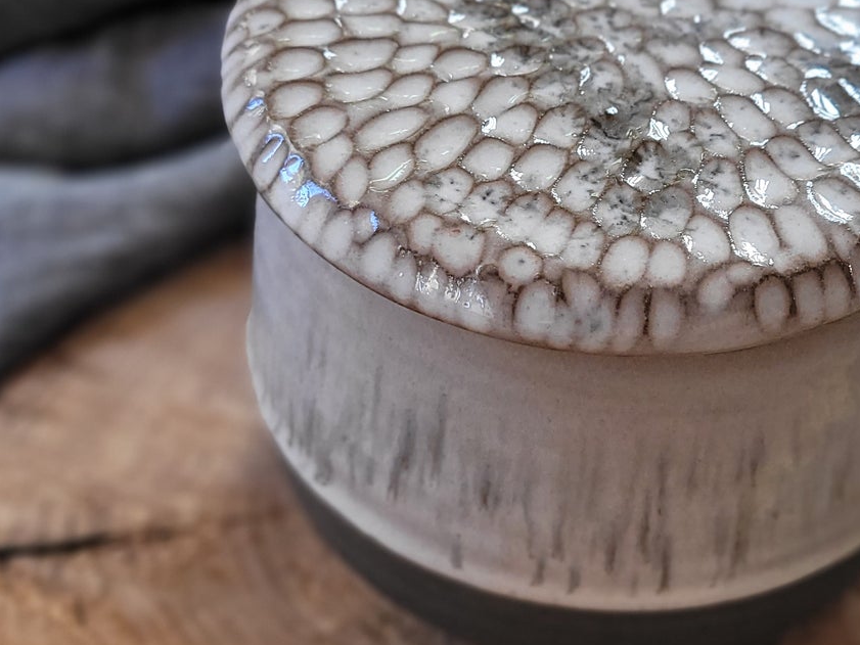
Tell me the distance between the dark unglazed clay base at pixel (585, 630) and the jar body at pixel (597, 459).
Best guess: 3.7 centimeters.
